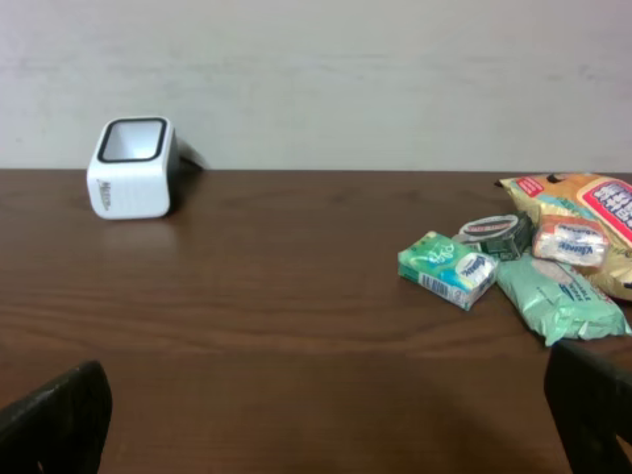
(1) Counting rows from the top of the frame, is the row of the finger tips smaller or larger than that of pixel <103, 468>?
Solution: Smaller.
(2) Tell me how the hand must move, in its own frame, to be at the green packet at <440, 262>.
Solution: 4.2in right, 4.2in down, 10.2in forward.
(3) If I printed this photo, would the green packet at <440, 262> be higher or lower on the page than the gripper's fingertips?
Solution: Higher.
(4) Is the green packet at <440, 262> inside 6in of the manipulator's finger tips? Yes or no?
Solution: No.
